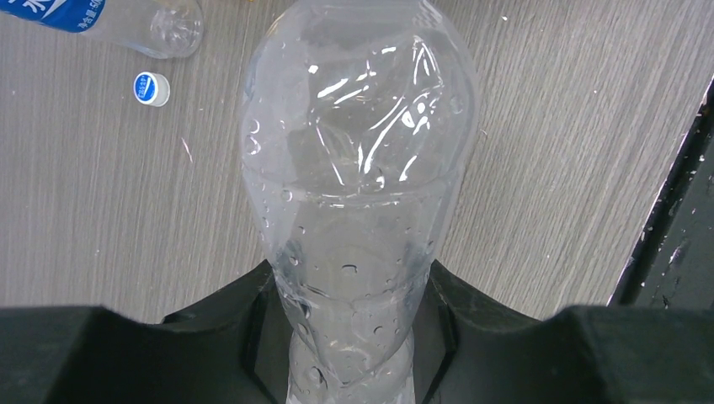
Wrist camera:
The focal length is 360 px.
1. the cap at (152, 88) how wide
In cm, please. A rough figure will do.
3 centimeters
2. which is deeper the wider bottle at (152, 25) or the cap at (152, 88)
the cap
